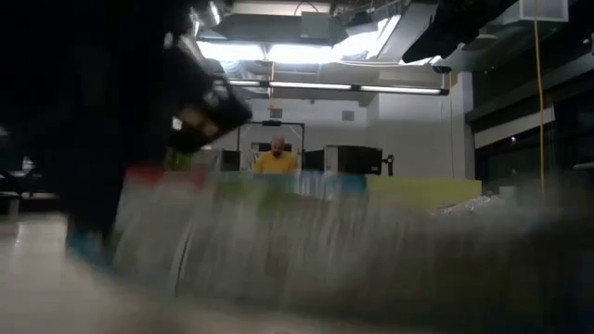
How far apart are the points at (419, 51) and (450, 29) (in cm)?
4.6
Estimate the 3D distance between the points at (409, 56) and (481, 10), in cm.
9.8
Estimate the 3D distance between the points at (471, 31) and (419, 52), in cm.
8.3
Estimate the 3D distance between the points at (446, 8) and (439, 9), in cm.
1.3
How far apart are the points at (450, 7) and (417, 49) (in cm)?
6.0
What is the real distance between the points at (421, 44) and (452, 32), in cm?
4.0
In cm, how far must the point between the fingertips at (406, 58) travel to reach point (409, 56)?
0.9
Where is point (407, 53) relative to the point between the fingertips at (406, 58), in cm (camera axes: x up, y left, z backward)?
0.5, 0.1, 0.9
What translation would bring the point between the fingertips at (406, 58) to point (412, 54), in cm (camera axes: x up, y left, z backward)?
0.3, -0.5, 1.1
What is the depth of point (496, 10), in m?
0.332
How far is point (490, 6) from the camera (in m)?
0.330
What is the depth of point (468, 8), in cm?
37.4
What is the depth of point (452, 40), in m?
0.402
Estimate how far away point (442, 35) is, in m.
0.410
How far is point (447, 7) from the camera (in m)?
0.386
